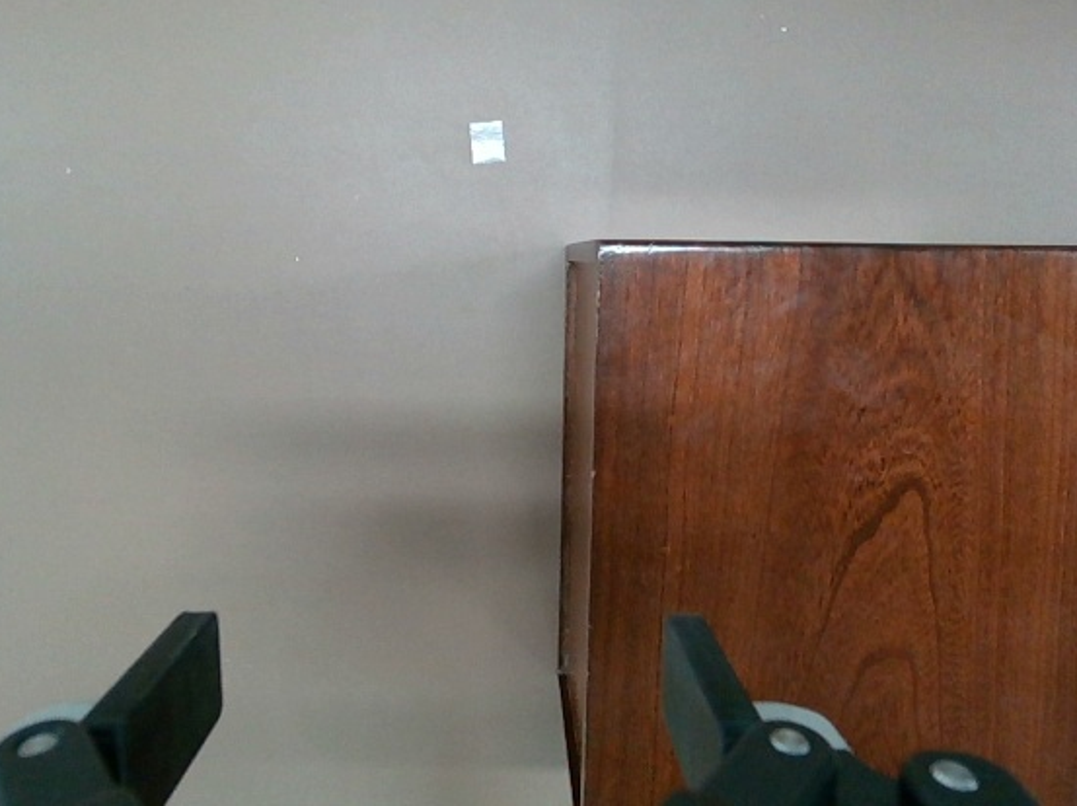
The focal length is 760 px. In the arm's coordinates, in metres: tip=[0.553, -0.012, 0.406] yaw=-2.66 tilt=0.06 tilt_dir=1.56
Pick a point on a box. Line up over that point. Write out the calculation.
Box: at (834, 516)
Going straight down, the gripper lands at: (492, 353)
Offset right in the image ≈ 0.172 m
Offset up in the image ≈ -0.053 m
Image right, in the arm's axes = (cos(yaw), sin(yaw)) = (cos(-2.66), sin(-2.66)) = (-0.886, -0.463)
Image up, in the arm's axes = (-sin(yaw), cos(yaw)) = (0.463, -0.886)
Move = offset right * image right + offset up * image up = 0.172 * (-0.886, -0.463) + (-0.053) * (0.463, -0.886) = (-0.177, -0.033) m
Target = tip + move = (0.553, -0.012) + (-0.177, -0.033) = (0.376, -0.045) m
Distance to move = sqrt((-0.177)^2 + (-0.033)^2) = 0.180 m
Already lined up (within 0.02 m)? 0.180 >= 0.02, so no
